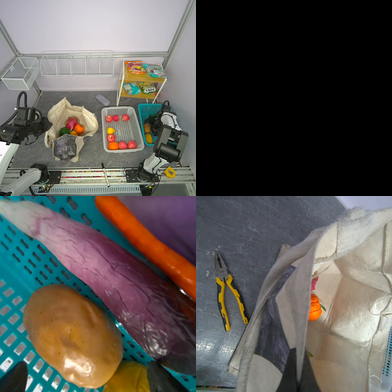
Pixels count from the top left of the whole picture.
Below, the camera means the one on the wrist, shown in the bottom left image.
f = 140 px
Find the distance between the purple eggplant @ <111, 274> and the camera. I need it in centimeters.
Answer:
8.0 cm
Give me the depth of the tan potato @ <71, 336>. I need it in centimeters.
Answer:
9.1 cm
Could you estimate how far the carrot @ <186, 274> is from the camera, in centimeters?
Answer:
7.9 cm
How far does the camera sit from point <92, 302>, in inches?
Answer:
4.2 in
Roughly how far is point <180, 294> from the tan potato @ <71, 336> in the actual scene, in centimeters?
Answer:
7.0 cm
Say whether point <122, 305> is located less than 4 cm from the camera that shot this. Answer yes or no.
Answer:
no
